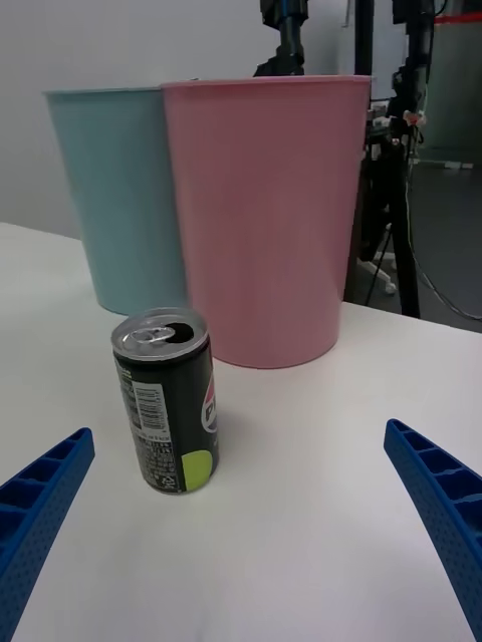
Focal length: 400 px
1. Any idea how far the spot at (465, 479) is from the spot at (336, 194), in millimeters? Tell me briefly.
Just about 222 millimeters.
2. Any idea how far the spot at (108, 453) is from the spot at (263, 29), in millimeters? Tell me briefly.
Just about 2867 millimeters.
3. Any idea how far the spot at (420, 205) is from the spot at (122, 142), in millimeters? Tell me briefly.
Just about 4459 millimeters.
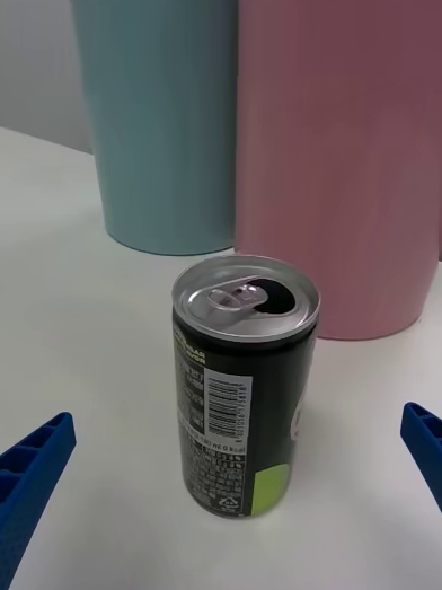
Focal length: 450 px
4. Any idea how far the spot at (329, 533) is from the spot at (157, 251), in millimeters? Tell me briefly.
Just about 263 millimeters.
5. Any idea how far the spot at (430, 141) is from the spot at (106, 295), in millimeters? Tell me briefly.
Just about 237 millimeters.
6. Any idea how far the spot at (130, 413) is from the spot at (139, 41), in millimeters? Tell me briefly.
Just about 235 millimeters.
